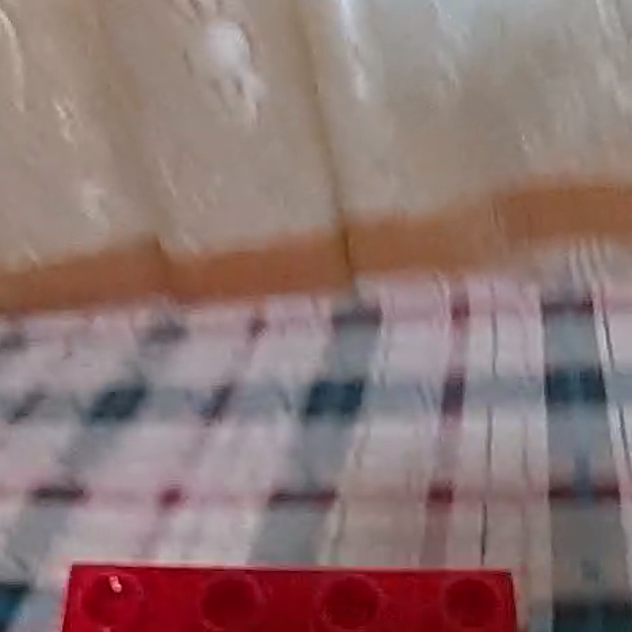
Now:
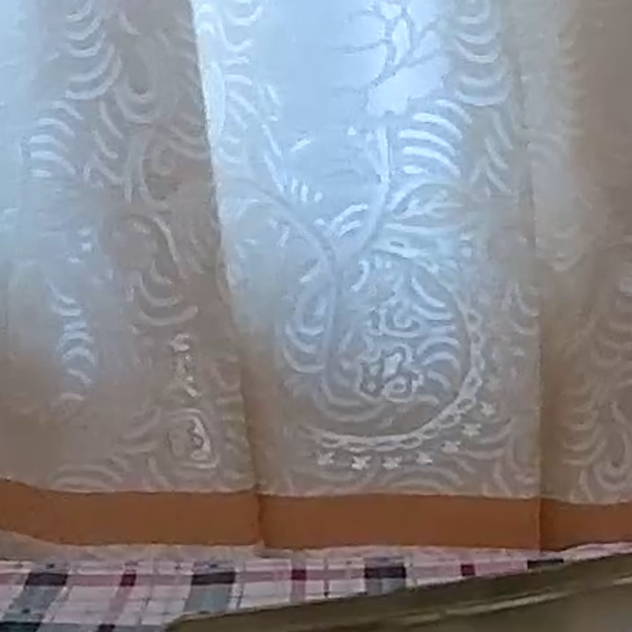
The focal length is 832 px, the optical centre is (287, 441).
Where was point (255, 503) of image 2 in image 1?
out of view
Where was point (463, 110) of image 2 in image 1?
out of view
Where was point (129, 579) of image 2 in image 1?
out of view
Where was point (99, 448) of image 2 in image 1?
out of view
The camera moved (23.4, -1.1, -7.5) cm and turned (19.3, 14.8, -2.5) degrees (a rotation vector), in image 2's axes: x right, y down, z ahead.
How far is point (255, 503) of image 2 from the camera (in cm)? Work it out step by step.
In image 1: out of view, so can't triangulate
Estimated depth ≈ 43.3 cm
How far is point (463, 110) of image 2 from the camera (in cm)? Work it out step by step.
In image 1: out of view, so can't triangulate
Estimated depth ≈ 35.0 cm
